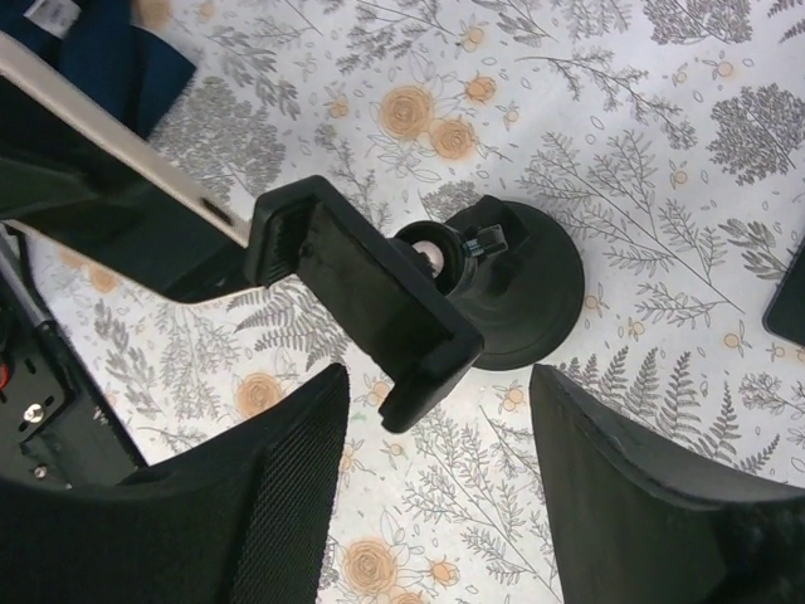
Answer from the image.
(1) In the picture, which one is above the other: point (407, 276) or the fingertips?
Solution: Point (407, 276) appears above the fingertips in the picture.
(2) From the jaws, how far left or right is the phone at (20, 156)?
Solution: Something like 0.142 m to the left.
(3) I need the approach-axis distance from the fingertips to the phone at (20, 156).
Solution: Roughly 0.074 m.
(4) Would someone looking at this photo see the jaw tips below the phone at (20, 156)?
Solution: Yes.
